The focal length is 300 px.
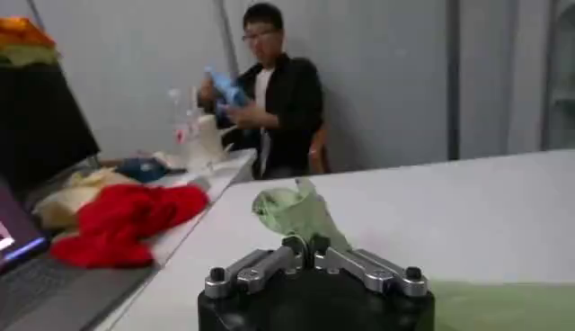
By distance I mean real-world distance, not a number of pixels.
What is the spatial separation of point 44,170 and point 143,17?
1.53m

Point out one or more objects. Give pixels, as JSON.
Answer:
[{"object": "cloth", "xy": [296, 217]}]

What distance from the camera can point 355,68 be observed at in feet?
5.71

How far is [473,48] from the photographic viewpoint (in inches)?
62.65

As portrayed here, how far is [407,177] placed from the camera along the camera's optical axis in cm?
56.1

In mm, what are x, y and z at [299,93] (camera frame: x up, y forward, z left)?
(318, 1241, -47)

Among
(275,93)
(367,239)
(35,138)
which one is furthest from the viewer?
(275,93)

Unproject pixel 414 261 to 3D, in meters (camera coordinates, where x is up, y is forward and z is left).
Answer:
(-0.108, 0.348, -0.149)

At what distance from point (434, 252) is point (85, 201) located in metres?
0.62

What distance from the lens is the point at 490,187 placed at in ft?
1.56

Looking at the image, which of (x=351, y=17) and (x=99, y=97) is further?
(x=99, y=97)

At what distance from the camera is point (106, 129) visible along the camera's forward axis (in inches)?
86.00

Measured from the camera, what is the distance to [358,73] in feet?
5.72

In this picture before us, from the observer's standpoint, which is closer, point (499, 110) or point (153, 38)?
point (499, 110)

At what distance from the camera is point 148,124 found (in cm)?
210.8

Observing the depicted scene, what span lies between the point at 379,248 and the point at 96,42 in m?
2.32

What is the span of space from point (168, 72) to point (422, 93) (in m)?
1.60

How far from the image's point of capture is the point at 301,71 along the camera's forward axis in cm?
125.6
